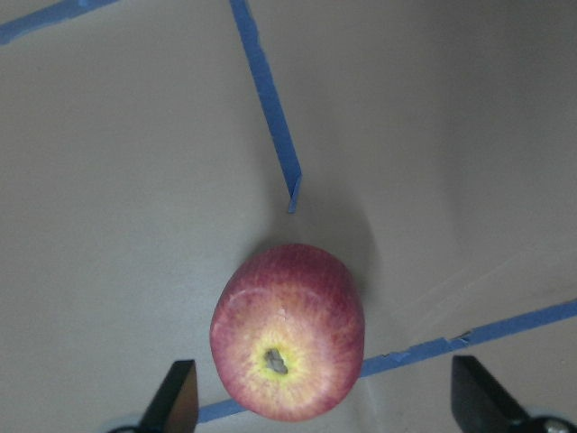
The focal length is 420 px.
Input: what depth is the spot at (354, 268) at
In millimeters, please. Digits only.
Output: 233
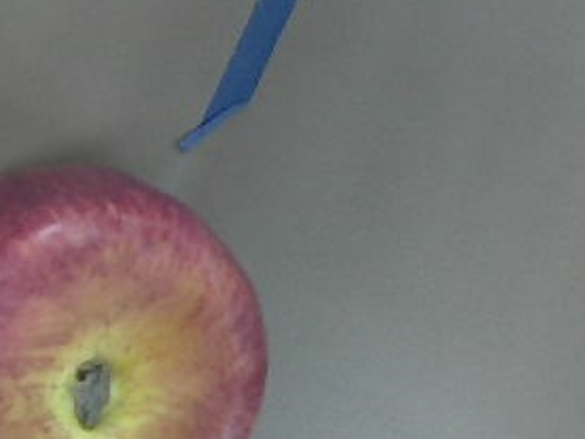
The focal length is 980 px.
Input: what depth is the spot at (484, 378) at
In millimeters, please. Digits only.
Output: 304
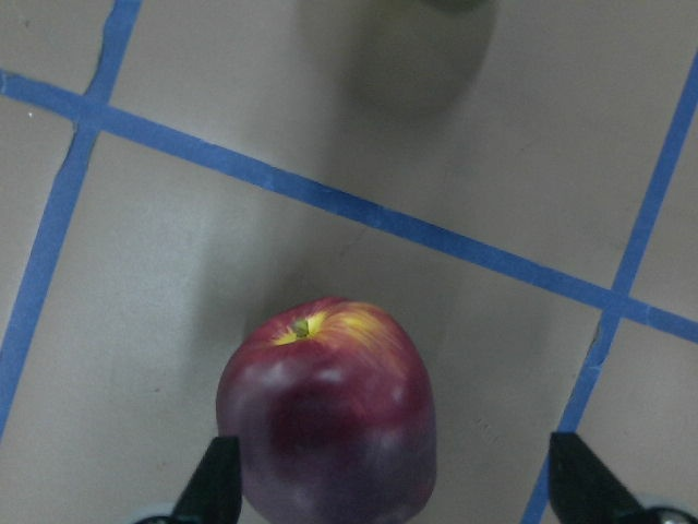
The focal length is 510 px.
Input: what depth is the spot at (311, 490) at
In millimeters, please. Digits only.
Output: 156
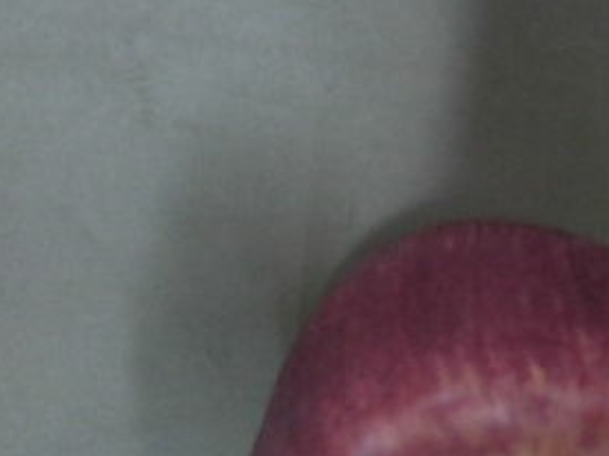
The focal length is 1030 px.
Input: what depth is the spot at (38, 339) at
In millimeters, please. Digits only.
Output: 174
